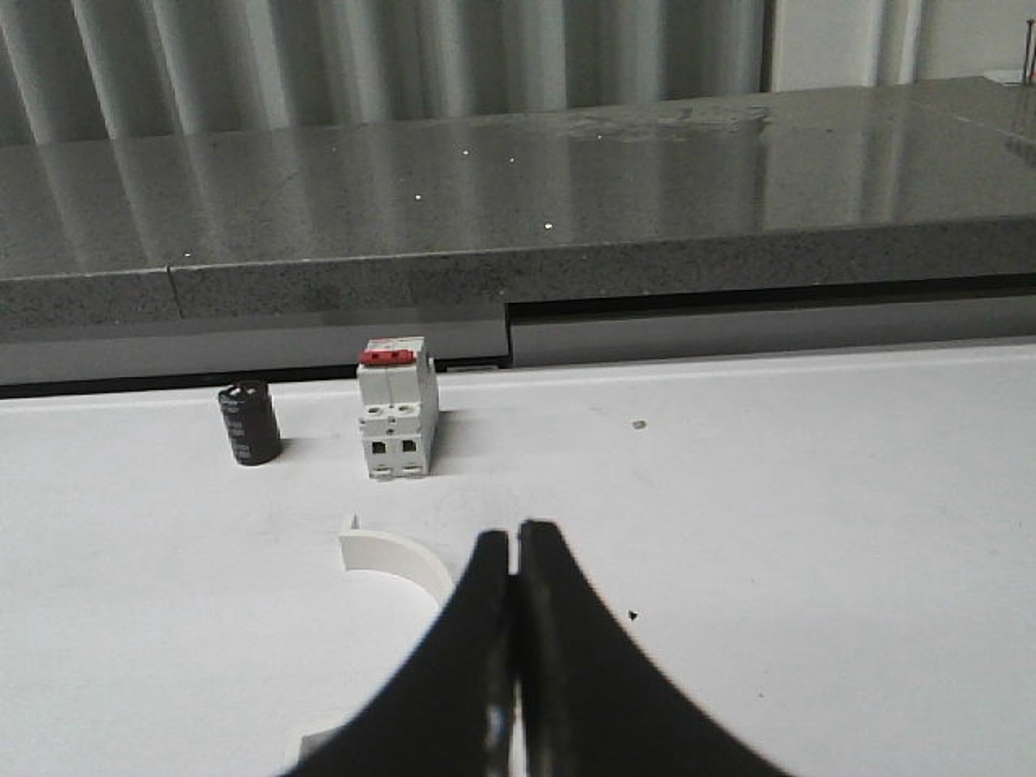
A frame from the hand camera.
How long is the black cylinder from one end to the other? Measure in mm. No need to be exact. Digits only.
52
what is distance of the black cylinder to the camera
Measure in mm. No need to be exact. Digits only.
484
